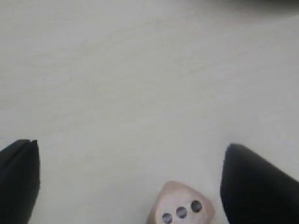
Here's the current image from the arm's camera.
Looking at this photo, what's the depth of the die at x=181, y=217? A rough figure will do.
17 centimetres
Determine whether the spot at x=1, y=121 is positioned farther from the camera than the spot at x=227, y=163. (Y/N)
Y
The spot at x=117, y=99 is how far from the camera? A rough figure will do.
23 centimetres
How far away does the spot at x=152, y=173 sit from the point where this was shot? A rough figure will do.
21 centimetres
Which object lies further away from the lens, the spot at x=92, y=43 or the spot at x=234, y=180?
The spot at x=92, y=43
